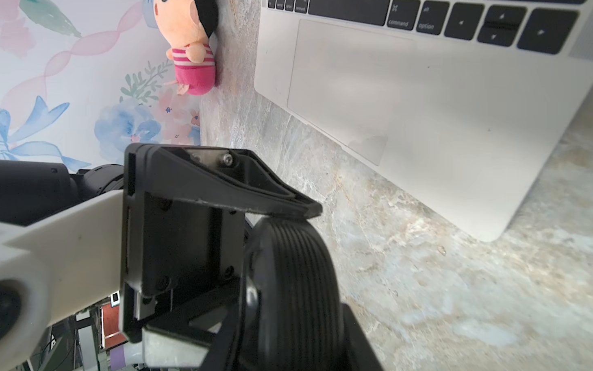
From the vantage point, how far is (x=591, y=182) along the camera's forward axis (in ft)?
0.417

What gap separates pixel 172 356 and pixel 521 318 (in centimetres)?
18.9

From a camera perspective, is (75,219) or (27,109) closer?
(75,219)

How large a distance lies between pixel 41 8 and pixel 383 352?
73.1 cm

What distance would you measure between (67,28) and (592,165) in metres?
0.737

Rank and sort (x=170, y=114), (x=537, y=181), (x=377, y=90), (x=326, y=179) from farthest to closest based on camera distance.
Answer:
1. (x=170, y=114)
2. (x=326, y=179)
3. (x=377, y=90)
4. (x=537, y=181)

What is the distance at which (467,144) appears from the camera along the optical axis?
16.4 cm

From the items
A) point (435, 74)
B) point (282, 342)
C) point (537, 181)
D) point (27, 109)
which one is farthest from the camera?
point (27, 109)

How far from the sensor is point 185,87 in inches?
18.46

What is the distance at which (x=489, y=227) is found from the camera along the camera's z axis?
16.5 centimetres

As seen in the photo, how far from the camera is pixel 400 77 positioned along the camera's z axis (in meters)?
0.188

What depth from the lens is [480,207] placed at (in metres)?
0.167

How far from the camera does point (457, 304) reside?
0.193 meters

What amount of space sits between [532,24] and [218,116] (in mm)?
490

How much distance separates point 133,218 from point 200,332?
62 mm

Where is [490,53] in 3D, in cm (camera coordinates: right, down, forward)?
(10.5, -6.7, 14.3)

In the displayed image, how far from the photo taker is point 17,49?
0.471 metres

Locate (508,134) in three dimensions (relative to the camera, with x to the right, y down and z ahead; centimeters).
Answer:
(11.5, -2.7, 14.7)

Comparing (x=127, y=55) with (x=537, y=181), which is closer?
(x=537, y=181)

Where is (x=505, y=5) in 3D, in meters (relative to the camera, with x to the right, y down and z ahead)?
(0.106, -0.086, 0.134)

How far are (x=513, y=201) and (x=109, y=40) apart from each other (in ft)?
2.295

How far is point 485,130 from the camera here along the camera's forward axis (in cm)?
15.5
